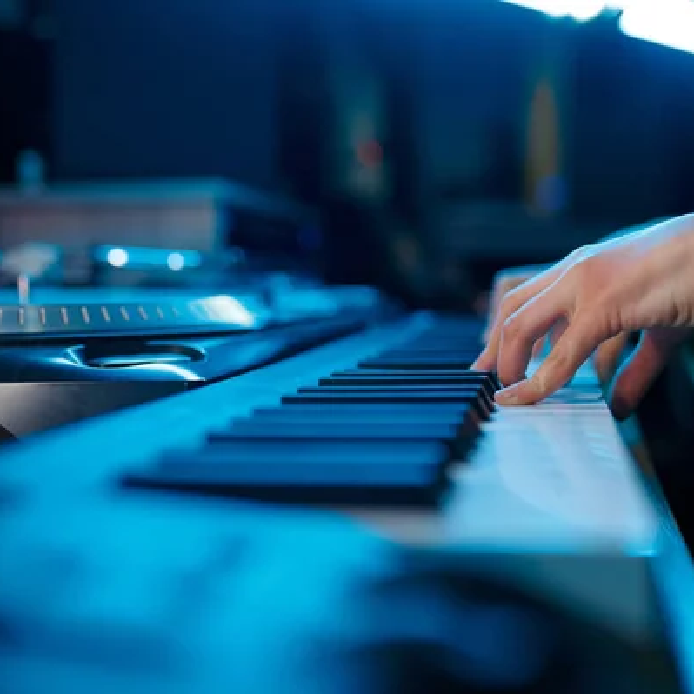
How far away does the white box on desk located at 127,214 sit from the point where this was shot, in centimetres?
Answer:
150.1cm
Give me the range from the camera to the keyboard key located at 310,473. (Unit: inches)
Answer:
14.3in
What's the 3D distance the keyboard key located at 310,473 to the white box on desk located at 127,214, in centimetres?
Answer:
118.4cm
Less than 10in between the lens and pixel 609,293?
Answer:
no
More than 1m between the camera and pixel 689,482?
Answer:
yes
